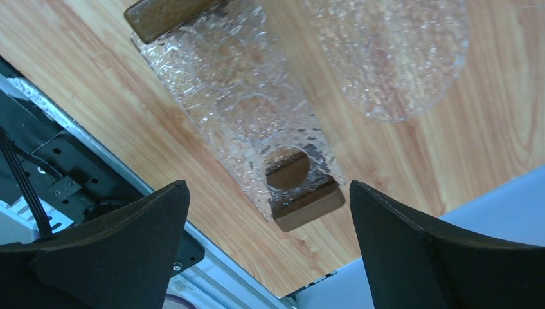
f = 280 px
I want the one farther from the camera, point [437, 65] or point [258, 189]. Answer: point [437, 65]
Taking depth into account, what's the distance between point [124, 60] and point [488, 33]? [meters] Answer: 0.318
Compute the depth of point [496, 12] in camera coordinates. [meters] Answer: 0.238
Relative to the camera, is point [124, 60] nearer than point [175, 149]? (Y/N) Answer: Y.
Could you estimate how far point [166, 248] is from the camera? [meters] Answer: 0.114
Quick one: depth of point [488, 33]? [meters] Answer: 0.246
